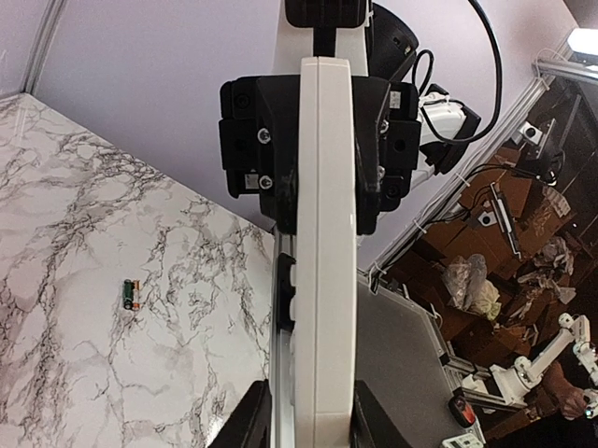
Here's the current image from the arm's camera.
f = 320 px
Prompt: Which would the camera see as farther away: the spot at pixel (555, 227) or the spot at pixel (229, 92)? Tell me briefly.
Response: Looks like the spot at pixel (555, 227).

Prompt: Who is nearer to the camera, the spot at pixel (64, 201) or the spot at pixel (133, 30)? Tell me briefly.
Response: Going with the spot at pixel (64, 201).

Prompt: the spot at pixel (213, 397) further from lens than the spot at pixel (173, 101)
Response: No

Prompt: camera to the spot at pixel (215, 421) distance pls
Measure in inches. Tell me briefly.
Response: Estimated at 11.9 in.

